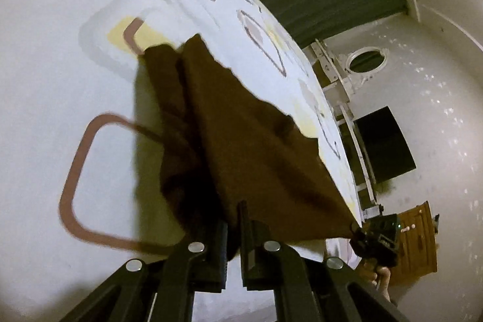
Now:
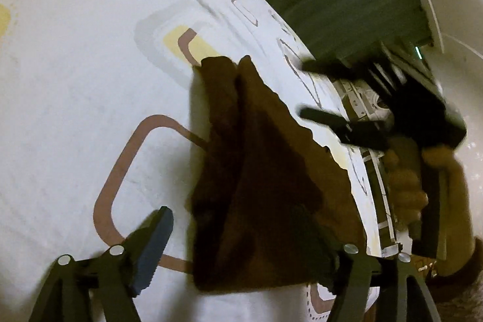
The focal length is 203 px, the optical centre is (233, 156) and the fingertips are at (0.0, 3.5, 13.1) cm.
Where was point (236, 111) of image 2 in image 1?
[182, 96]
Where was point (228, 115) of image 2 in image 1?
[176, 101]
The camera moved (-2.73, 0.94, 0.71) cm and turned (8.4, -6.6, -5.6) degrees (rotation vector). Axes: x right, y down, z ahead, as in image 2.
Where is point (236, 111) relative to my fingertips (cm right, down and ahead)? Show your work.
In image 1: (182, 96)
Lens distortion: too large to triangulate
Depth: about 19.5 cm
Right of the camera = (x - centre x) * depth / focal length = (236 - 233) * 19.5 / 203 = 0.3 cm
Down from the camera = (y - centre y) * depth / focal length = (111 - 156) * 19.5 / 203 = -4.3 cm
Offset = (right, down, depth) - fingertips = (0.3, -4.3, 19.5) - (0.0, 3.5, 13.1) = (0.3, -7.8, 6.4) cm
Is that point where the fingertips would close? no
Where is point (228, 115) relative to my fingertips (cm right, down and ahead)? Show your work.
In image 1: (176, 101)
Lens distortion: too large to triangulate
Depth: about 18.7 cm
Right of the camera = (x - centre x) * depth / focal length = (228 - 233) * 18.7 / 203 = -0.5 cm
Down from the camera = (y - centre y) * depth / focal length = (115 - 156) * 18.7 / 203 = -3.8 cm
Offset = (right, down, depth) - fingertips = (-0.5, -3.8, 18.7) - (0.0, 3.5, 13.1) = (-0.5, -7.3, 5.6) cm
Is that point where the fingertips would close? no
